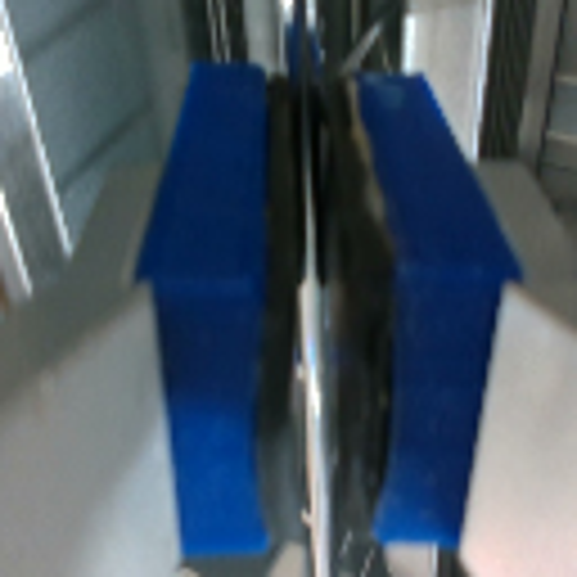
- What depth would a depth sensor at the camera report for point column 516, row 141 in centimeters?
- 27.6 cm.
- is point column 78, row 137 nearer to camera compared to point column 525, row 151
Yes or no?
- Yes.
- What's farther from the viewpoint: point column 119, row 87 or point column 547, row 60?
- Point column 547, row 60.
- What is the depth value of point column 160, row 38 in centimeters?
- 16.1 cm.
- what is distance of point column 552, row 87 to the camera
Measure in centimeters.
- 27.4 cm.
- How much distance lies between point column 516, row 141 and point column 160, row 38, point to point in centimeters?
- 18.8 cm.
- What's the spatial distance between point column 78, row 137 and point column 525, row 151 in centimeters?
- 22.0 cm.
